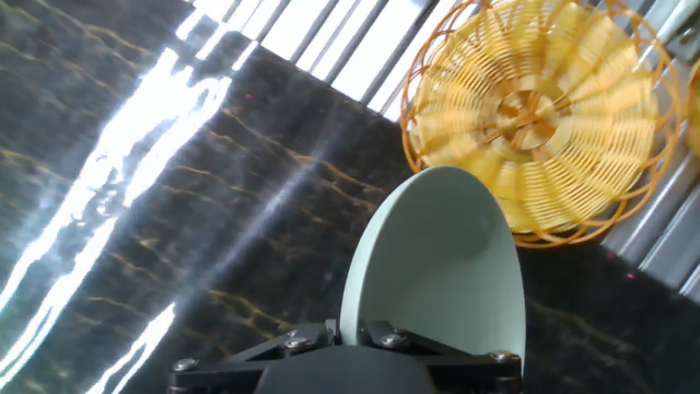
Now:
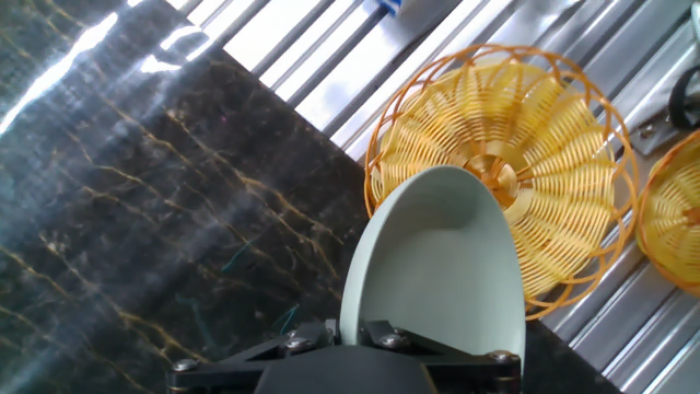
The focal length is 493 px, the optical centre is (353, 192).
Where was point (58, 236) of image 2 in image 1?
[149, 233]
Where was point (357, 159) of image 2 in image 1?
[395, 120]
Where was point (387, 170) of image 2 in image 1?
[424, 122]
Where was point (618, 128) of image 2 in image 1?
[652, 38]
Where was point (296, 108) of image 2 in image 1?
[333, 84]
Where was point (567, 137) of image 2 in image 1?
[599, 58]
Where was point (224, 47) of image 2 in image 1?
[263, 42]
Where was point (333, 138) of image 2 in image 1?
[370, 104]
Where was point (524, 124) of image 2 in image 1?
[554, 53]
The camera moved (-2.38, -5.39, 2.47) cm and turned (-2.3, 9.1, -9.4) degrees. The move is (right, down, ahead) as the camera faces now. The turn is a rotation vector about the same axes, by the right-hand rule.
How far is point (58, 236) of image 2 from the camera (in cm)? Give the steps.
In image 1: (149, 233)
Lens distortion: small
Without the rotation = (149, 233) rotated by (2.3, -9.1, 9.4) degrees = (48, 172)
Parallax in y = 172 − 236 = -64 px
Pixels from centre = 172 − 192 = -20 px
Depth = (focal length × move down − pixels from centre × move ahead) / parallax = (493 × (-5.39) − (-20) × 2.47) / (-64) = (-2657.27 − (-49.4)) / (-64) = -2607.87 / (-64) = 40.7 cm
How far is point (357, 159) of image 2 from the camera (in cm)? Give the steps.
In image 1: (395, 120)
Lens distortion: small
Without the rotation = (395, 120) rotated by (2.3, -9.1, 9.4) degrees = (330, 101)
Parallax in y = 101 − 159 = -58 px
Pixels from centre = 101 − 192 = -91 px
Depth = (focal length × move down − pixels from centre × move ahead) / parallax = (493 × (-5.39) − (-91) × 2.47) / (-58) = (-2657.27 − (-224.77)) / (-58) = -2432.5 / (-58) = 41.9 cm
